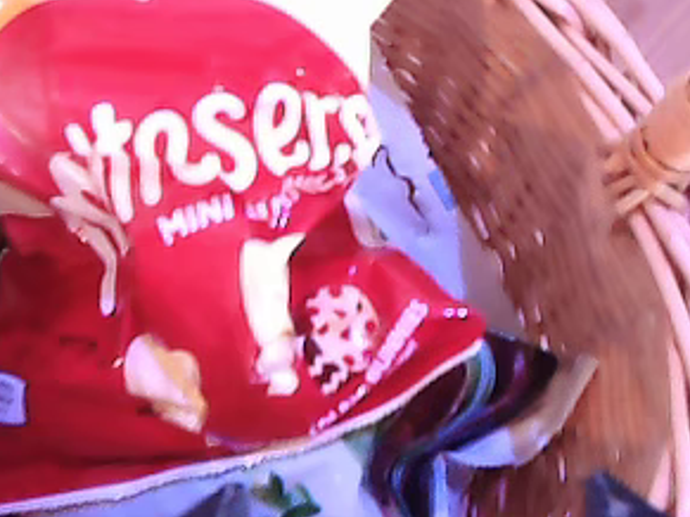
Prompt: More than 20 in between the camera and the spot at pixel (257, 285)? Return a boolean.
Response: False

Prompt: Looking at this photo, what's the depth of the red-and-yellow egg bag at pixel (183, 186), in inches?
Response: 8 in.

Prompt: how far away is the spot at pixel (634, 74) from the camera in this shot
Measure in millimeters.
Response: 239 mm.

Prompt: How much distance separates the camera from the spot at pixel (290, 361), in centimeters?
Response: 21 cm.

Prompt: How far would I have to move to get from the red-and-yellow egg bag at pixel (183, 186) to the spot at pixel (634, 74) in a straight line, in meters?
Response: 0.11 m.

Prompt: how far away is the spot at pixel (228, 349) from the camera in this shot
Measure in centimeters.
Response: 21 cm.

